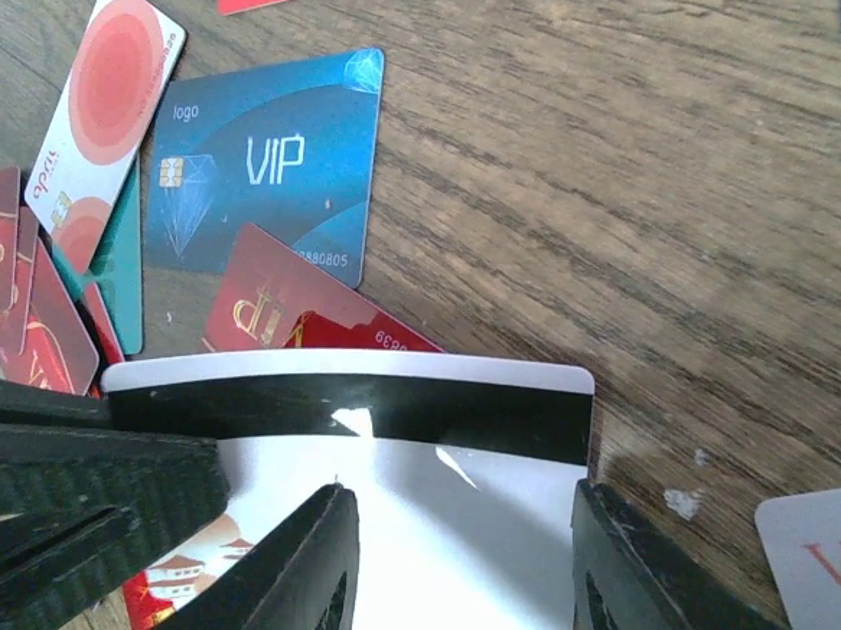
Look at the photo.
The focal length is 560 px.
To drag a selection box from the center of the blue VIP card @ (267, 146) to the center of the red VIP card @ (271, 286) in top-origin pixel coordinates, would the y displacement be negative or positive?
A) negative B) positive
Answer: B) positive
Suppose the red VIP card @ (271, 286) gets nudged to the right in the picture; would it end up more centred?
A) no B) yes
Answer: B) yes
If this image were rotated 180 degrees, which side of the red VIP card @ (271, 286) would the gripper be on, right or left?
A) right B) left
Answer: B) left
